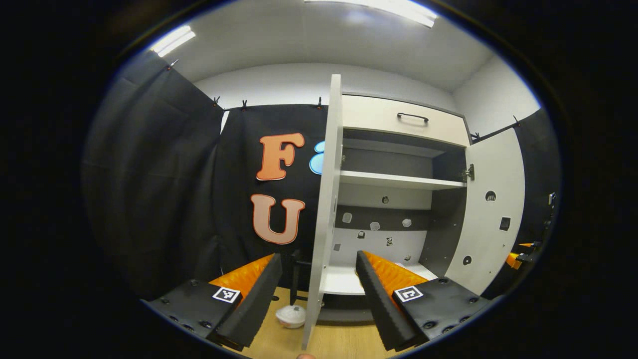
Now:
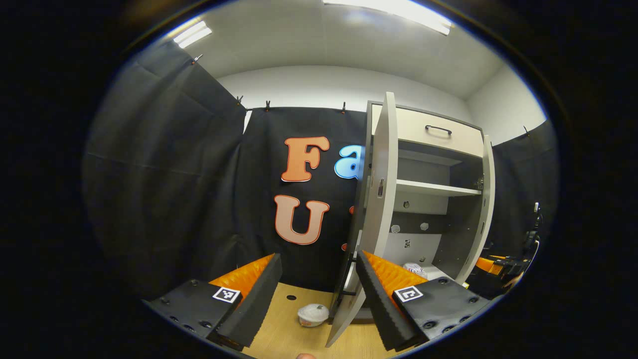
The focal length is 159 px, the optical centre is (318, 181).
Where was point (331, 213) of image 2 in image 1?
[307, 211]
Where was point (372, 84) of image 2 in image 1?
[351, 79]
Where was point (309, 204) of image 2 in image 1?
[284, 203]
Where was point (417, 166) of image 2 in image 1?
[396, 159]
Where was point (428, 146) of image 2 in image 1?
[402, 136]
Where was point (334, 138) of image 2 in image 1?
[309, 134]
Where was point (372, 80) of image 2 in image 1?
[354, 74]
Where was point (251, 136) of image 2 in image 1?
[228, 136]
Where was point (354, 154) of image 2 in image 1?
hidden
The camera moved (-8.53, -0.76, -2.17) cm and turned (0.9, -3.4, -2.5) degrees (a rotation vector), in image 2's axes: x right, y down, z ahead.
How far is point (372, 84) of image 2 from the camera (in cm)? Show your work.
Same point in image 1: (351, 79)
Lens distortion: too large to triangulate
Estimated depth: about 160.3 cm
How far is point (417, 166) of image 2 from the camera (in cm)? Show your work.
Same point in image 1: (396, 159)
Lens distortion: too large to triangulate
Estimated depth: about 66.1 cm
